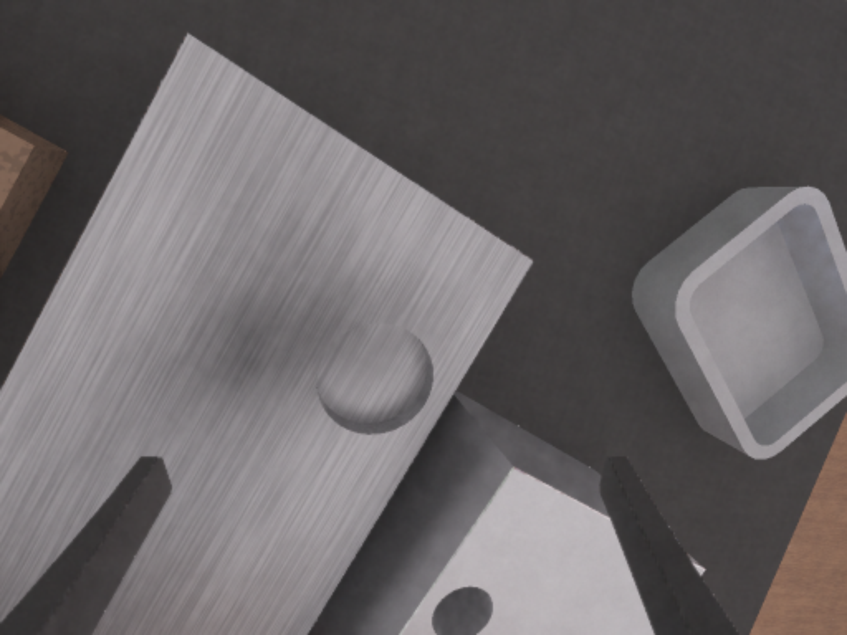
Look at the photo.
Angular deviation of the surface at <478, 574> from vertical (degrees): 90
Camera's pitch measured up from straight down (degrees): 20
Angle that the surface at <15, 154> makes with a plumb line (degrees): 89
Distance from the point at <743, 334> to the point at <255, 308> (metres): 0.252
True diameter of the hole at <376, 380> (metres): 0.043
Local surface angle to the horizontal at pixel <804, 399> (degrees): 90
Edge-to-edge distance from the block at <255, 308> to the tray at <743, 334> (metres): 0.081
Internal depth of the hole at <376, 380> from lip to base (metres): 0.010
